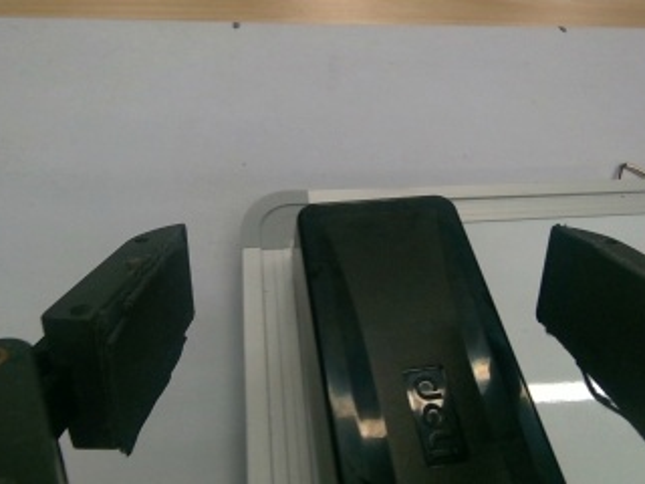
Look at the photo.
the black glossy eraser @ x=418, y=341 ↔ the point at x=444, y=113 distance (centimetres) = 14.5
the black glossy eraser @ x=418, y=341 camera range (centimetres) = 10.9
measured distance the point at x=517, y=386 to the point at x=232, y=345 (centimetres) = 8.6
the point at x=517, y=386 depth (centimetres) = 10.4
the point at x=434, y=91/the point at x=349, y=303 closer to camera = point at x=349, y=303
